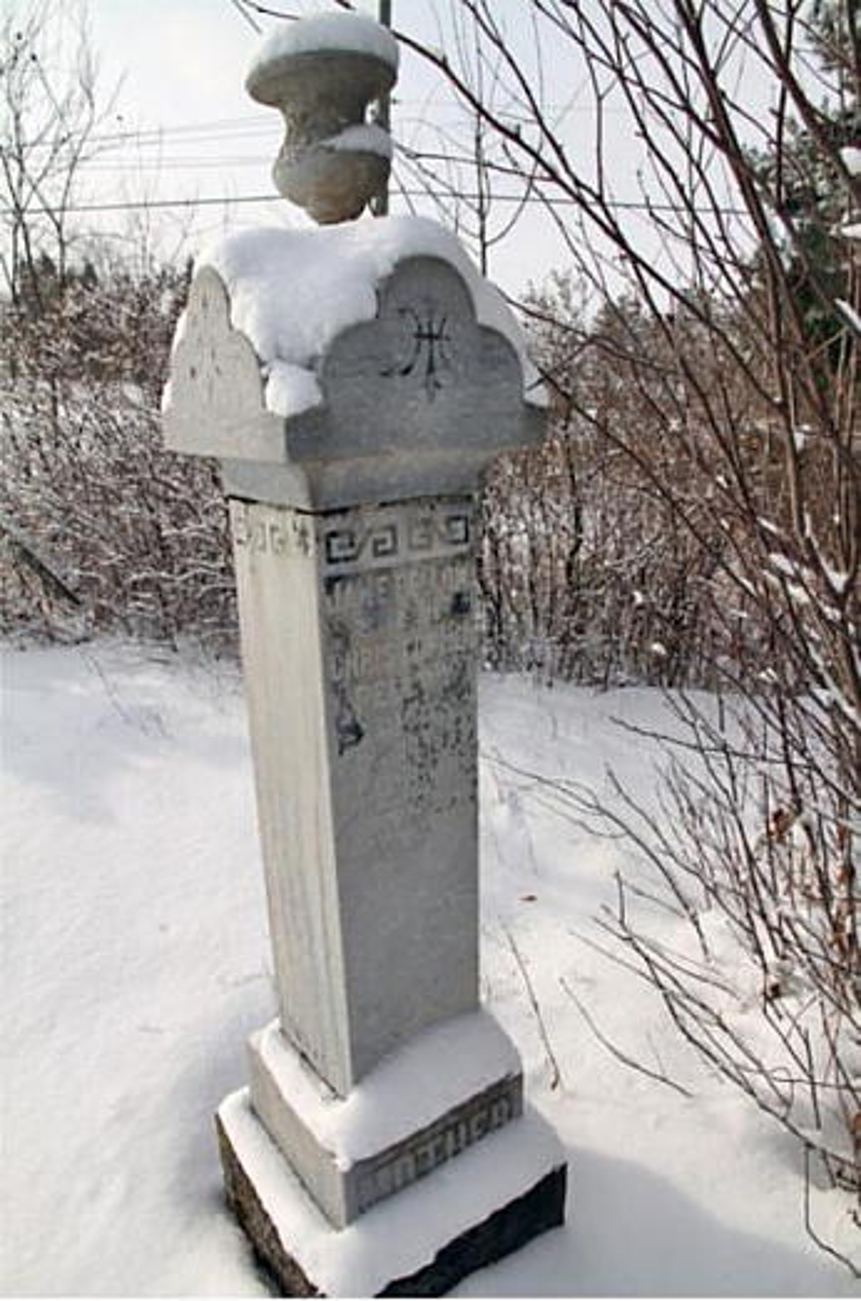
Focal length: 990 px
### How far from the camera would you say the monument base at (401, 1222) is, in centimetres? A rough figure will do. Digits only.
155

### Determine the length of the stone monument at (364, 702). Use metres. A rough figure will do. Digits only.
1.93

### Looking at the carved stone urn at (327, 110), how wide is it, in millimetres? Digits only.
194

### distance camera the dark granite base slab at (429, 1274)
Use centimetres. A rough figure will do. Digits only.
153

